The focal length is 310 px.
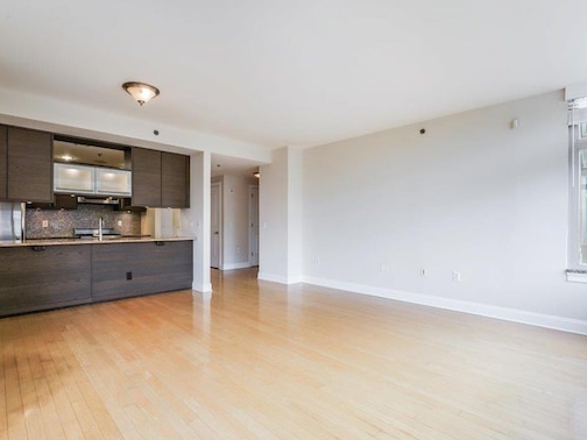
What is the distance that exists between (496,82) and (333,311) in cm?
322

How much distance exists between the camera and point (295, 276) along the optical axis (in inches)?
244

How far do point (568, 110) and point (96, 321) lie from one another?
5.85 m

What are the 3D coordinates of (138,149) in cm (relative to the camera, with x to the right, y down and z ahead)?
(-252, -113, 499)

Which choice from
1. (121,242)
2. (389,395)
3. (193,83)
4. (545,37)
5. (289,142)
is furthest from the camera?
(289,142)

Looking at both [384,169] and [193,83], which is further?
[384,169]

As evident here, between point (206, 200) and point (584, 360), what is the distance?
16.4 ft

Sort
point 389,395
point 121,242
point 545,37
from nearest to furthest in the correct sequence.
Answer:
point 389,395, point 545,37, point 121,242

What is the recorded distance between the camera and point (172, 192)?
5437mm

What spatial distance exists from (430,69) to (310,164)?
3288 mm

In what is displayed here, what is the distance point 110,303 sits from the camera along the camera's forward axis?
14.5 feet

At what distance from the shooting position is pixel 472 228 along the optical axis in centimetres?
421

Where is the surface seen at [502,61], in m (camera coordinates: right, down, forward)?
(1.92, -1.46, 2.99)

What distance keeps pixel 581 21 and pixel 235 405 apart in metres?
3.69

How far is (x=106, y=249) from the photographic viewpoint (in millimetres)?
4496

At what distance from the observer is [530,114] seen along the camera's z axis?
379 centimetres

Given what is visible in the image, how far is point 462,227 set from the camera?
429 centimetres

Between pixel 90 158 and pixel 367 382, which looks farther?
pixel 90 158

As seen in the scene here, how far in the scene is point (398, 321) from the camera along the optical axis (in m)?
3.77

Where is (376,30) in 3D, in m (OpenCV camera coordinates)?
(0.65, -1.47, 2.51)

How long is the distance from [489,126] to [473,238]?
1439 millimetres

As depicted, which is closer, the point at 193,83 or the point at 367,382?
the point at 367,382

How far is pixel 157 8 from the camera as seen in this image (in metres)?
2.21
